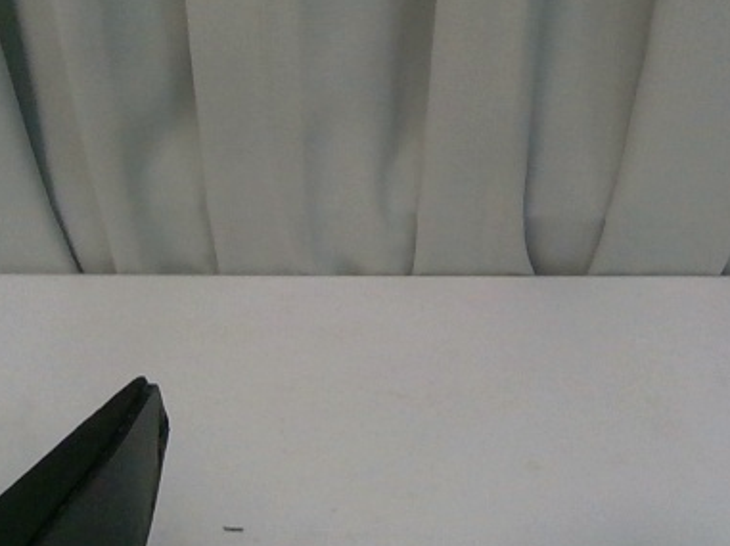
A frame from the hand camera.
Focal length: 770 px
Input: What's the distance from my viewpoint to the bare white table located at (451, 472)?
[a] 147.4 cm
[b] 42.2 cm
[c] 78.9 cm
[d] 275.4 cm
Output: [b] 42.2 cm
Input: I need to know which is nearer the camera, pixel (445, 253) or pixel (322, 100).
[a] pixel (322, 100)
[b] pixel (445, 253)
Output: [a] pixel (322, 100)
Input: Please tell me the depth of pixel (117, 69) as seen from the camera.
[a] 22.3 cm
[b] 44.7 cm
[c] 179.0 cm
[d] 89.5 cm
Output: [b] 44.7 cm
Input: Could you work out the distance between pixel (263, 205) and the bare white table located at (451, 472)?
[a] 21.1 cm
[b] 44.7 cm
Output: [a] 21.1 cm
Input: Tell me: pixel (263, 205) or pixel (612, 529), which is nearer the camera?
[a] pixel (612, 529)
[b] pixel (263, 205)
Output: [a] pixel (612, 529)
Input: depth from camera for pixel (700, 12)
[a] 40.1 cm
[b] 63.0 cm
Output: [a] 40.1 cm
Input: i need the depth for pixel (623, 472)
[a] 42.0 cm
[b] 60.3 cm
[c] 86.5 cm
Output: [a] 42.0 cm
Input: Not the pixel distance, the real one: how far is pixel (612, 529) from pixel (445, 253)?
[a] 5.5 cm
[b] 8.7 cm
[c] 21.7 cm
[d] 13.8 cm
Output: [c] 21.7 cm
